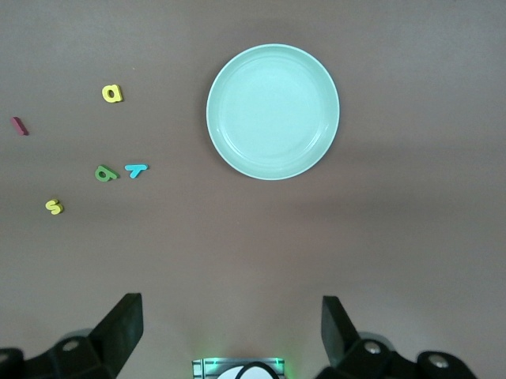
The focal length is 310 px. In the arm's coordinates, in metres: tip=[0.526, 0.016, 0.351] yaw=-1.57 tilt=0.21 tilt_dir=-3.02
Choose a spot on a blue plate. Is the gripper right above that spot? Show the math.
Blue plate: pixel (273, 100)
Spot straight below the gripper: (240, 161)
Offset right in the picture ≈ 0.053 m
Offset up in the picture ≈ 0.092 m
Picture right, in the arm's axes = (cos(yaw), sin(yaw)) = (cos(-1.57), sin(-1.57)) = (0.001, -1.000)
Picture up, in the arm's axes = (-sin(yaw), cos(yaw)) = (1.000, 0.001)
Move = offset right × picture right + offset up × picture up = 0.053 × (0.001, -1.000) + 0.092 × (1.000, 0.001) = (0.092, -0.053) m
Goal = tip + move = (0.526, 0.016) + (0.092, -0.053) = (0.618, -0.037) m
Length of the move = √(0.092² + (-0.053)²) = 0.106 m
Lined up (within 0.02 m)? 0.106 ≥ 0.02, so no
